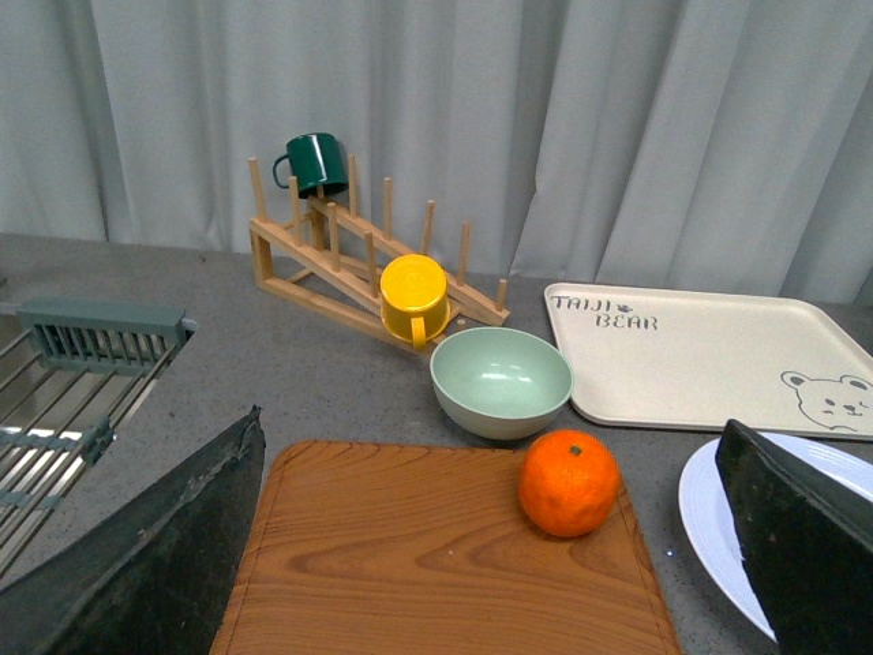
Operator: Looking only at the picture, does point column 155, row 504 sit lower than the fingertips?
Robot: yes
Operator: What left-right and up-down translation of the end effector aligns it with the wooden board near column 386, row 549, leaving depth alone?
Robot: left: 46 mm and down: 271 mm
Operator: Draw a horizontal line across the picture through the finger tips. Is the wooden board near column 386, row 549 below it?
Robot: yes
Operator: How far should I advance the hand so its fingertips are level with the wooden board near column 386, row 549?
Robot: 191 mm
